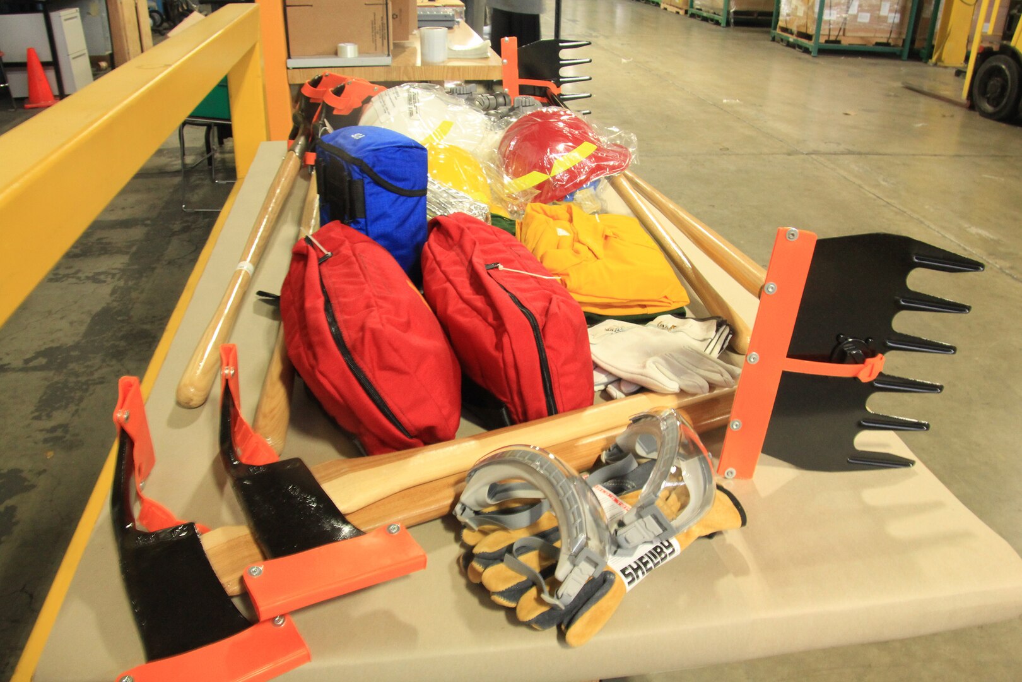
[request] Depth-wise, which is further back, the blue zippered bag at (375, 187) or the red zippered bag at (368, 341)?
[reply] blue zippered bag
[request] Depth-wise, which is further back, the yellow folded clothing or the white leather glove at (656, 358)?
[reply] yellow folded clothing
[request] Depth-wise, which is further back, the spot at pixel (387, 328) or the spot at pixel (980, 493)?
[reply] spot at pixel (980, 493)
